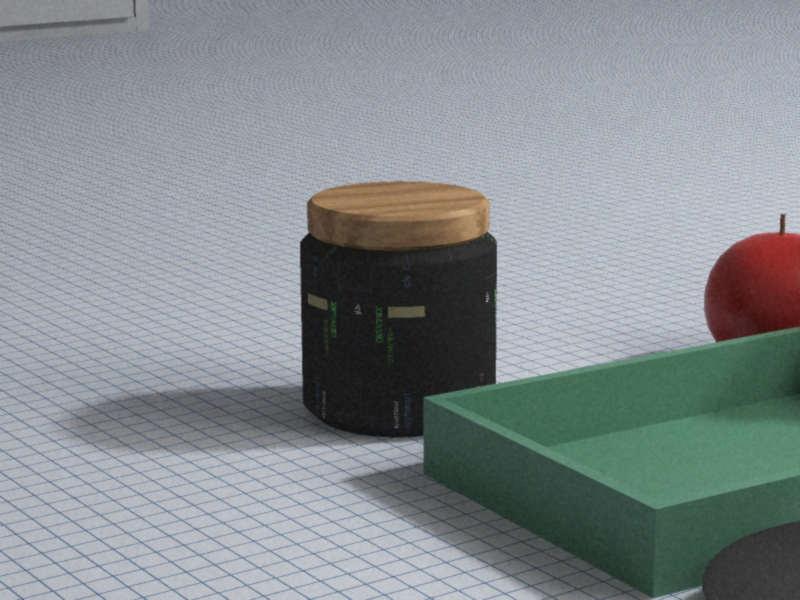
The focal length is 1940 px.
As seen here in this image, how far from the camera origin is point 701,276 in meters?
1.12

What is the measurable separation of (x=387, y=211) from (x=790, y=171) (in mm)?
671

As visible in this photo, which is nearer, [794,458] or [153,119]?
[794,458]

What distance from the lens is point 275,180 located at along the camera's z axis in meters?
1.40

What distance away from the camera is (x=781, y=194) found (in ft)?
4.41

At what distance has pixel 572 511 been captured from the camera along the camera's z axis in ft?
2.31

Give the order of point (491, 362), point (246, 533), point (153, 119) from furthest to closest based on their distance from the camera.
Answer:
point (153, 119) → point (491, 362) → point (246, 533)

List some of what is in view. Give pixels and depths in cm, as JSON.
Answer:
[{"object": "jar", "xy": [395, 302], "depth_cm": 81.8}]

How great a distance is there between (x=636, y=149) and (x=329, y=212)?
0.73 meters

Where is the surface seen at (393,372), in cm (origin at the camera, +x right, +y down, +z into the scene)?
(-0.3, 3.1, 82.5)

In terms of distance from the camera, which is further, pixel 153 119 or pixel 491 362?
pixel 153 119

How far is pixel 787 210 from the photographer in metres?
1.29

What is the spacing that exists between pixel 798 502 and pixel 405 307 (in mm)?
199

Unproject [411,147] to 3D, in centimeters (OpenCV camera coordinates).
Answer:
(0.9, -12.0, 153.0)

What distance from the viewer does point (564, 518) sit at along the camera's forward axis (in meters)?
0.71

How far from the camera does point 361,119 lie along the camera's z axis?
166.4 centimetres

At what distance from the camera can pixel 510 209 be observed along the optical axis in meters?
1.30

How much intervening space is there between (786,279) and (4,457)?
361mm
